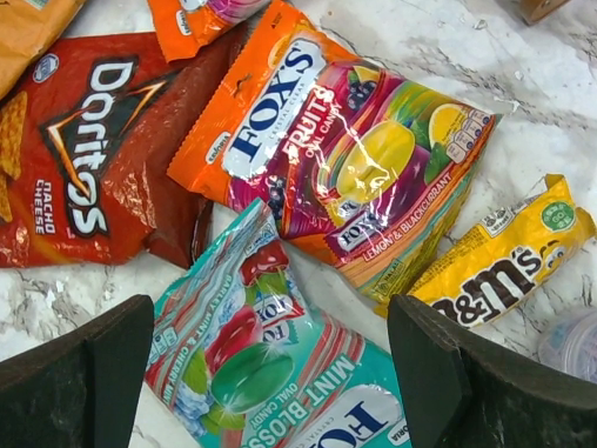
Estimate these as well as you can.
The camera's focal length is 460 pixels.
**Question:** How far from the camera would you say the spot at pixel (444, 370) is?
A. 9.7 centimetres
B. 13.8 centimetres
**Answer:** A

**Question:** Which has the lower depth value, the spot at pixel (510, 15) or the spot at pixel (482, 262)?
A. the spot at pixel (510, 15)
B. the spot at pixel (482, 262)
**Answer:** B

**Question:** What depth would a depth sensor at the camera report for the spot at pixel (376, 370)?
A. 13.7 centimetres
B. 23.8 centimetres
**Answer:** B

**Question:** Distance of the spot at pixel (555, 191) from the lens?
A. 46.3 centimetres
B. 23.5 centimetres
**Answer:** B

